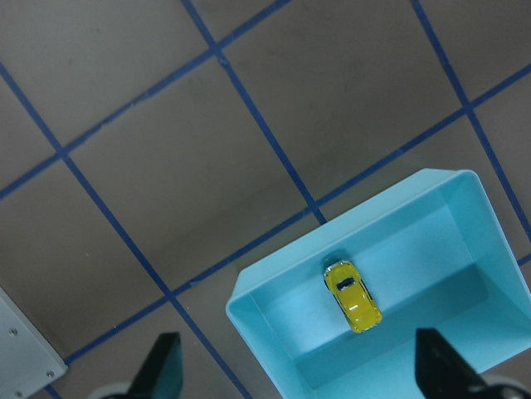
Please check if the car's width goes beyond 2 centimeters. Write 1 for yes and 0 for no.
Answer:
1
Okay, and how long is the car?
Answer:
about 10.6 centimeters
What depth does the camera see the car at?
Answer:
about 52.0 centimeters
